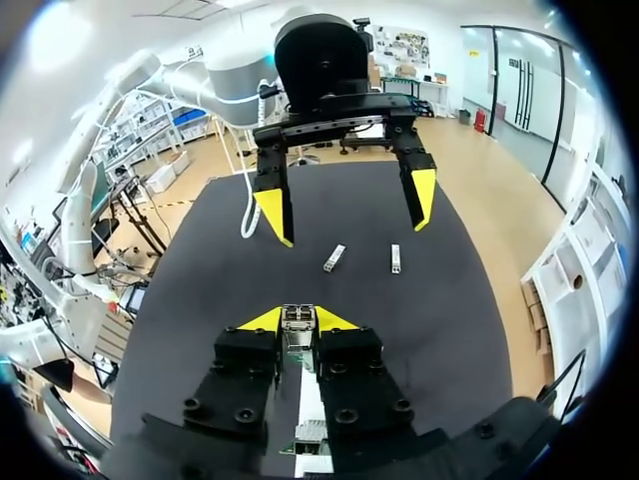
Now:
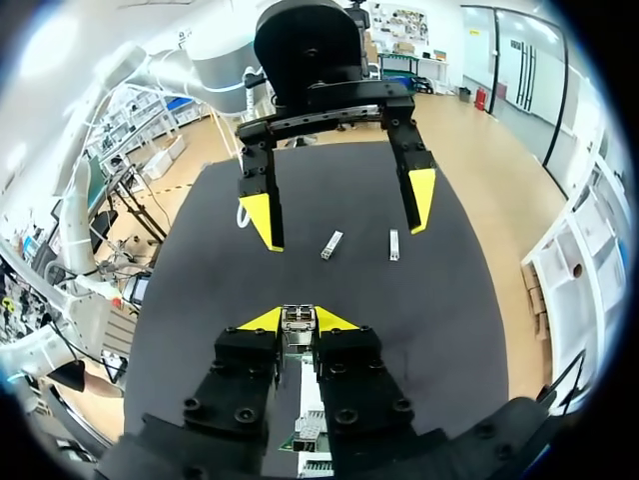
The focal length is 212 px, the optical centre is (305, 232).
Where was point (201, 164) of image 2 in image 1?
[206, 178]
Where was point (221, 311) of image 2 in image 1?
[220, 319]
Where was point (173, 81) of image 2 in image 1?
[186, 91]
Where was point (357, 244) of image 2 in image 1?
[360, 257]
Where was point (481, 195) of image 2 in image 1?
[481, 215]
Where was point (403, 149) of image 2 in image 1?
[406, 153]
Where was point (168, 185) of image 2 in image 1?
[170, 200]
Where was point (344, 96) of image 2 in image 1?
[353, 106]
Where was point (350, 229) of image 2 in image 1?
[353, 243]
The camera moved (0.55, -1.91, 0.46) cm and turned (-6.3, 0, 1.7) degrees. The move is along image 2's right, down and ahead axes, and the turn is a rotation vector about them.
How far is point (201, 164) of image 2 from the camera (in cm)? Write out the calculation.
Match in image 1: (206, 178)
Lens distortion: too large to triangulate
Estimated depth: about 226.8 cm
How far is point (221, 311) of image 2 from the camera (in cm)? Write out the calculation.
Match in image 1: (220, 319)
Lens distortion: too large to triangulate
Estimated depth: about 31.0 cm
